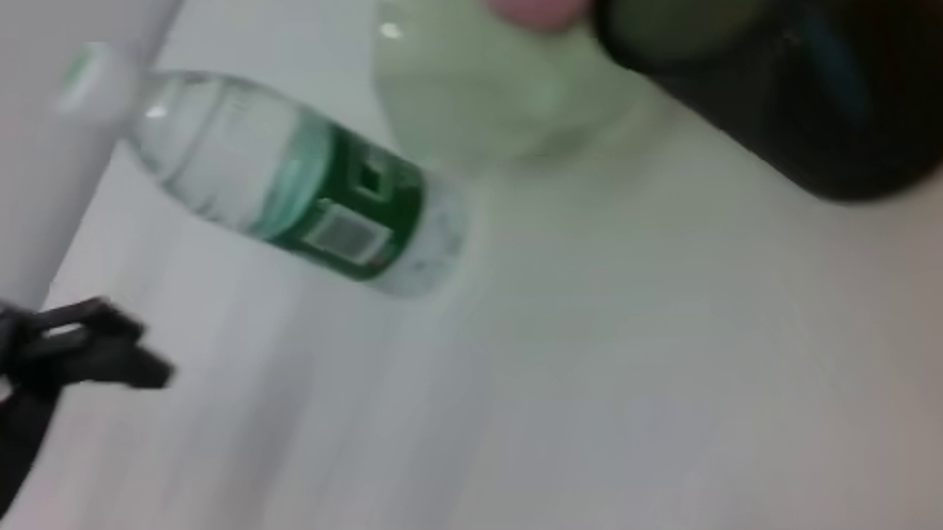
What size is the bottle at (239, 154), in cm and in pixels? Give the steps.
Real size ≈ 18.0 cm
Edge pixels: (67, 76), (458, 254)
Apparent size = √((458 − 67)² + (254 − 76)²) = 430 px
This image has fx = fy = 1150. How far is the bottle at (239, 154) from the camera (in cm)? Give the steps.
Depth = focal length × real size ÷ apparent size = 1150 × 18.0 ÷ 430 = 48.1 cm
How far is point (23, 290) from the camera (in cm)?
87.2
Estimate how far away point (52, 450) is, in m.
0.733
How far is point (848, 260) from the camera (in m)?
0.369
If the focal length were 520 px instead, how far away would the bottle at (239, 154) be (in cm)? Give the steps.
Depth = focal length × real size ÷ apparent size = 520 × 18.0 ÷ 430 = 21.8 cm
